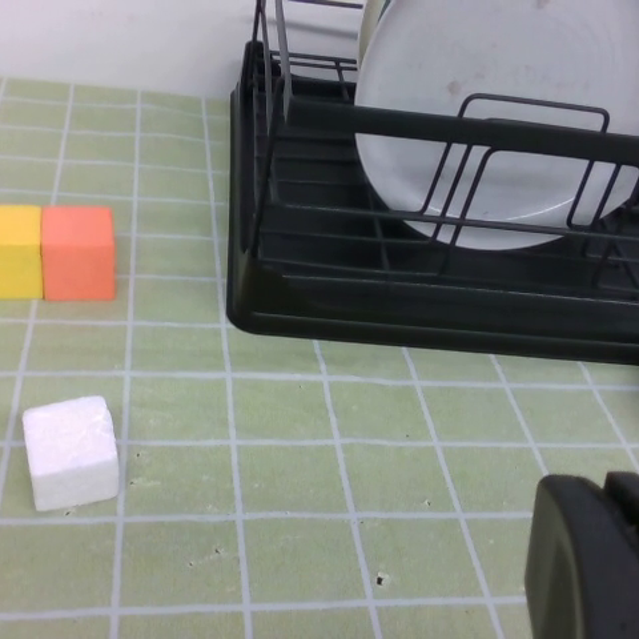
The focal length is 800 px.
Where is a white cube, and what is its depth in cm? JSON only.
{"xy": [69, 438], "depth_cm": 33.8}
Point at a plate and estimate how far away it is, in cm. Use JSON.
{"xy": [621, 56], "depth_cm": 47.3}
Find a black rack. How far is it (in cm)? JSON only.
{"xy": [328, 265], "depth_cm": 44.0}
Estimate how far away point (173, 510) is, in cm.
35.2
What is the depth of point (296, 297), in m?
0.439
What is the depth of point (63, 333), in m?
0.432
